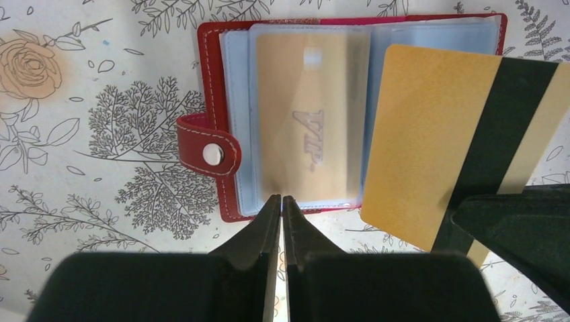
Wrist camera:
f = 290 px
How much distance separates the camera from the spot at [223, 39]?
roughly 12.9 centimetres
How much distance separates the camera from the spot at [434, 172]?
roughly 10.9 centimetres
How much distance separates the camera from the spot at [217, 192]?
roughly 15.8 centimetres
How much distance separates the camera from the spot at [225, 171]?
roughly 12.4 centimetres
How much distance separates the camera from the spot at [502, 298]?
roughly 21.9 centimetres
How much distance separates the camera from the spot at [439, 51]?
roughly 9.2 centimetres
